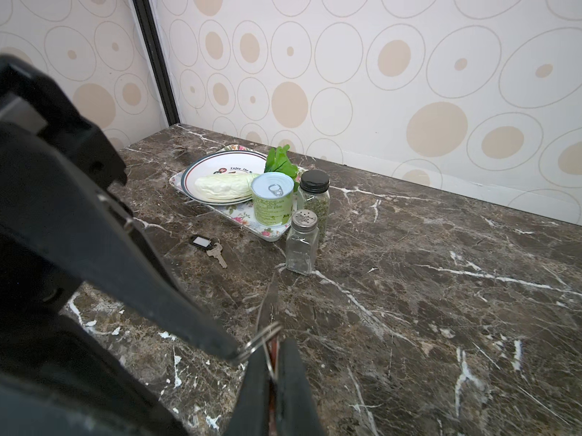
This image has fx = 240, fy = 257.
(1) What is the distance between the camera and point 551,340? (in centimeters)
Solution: 31.1 cm
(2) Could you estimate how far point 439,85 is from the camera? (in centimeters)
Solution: 47.5 cm
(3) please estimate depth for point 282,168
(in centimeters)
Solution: 44.4 cm
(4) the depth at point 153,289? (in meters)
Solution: 0.067 m
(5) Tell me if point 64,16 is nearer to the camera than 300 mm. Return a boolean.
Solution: false
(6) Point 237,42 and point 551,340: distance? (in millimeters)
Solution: 760 mm
